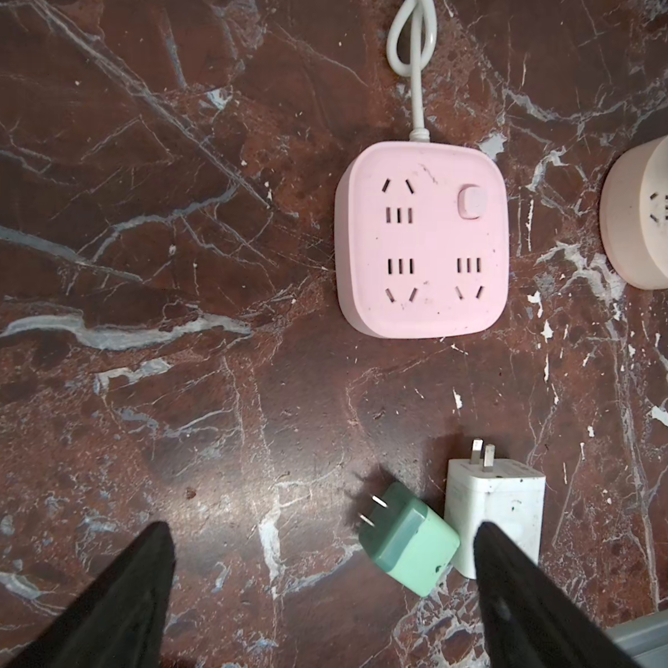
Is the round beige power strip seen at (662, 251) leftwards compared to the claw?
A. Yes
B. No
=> B. No
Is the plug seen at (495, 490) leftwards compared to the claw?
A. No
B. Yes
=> A. No
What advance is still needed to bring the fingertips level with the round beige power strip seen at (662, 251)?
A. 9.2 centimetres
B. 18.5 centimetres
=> B. 18.5 centimetres
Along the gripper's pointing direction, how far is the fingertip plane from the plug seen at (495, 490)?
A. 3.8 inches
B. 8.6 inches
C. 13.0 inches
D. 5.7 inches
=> A. 3.8 inches
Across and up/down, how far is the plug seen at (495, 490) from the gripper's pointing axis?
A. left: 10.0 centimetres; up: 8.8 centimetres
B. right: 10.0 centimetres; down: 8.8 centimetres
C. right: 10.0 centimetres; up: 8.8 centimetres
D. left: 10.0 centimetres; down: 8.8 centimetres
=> B. right: 10.0 centimetres; down: 8.8 centimetres
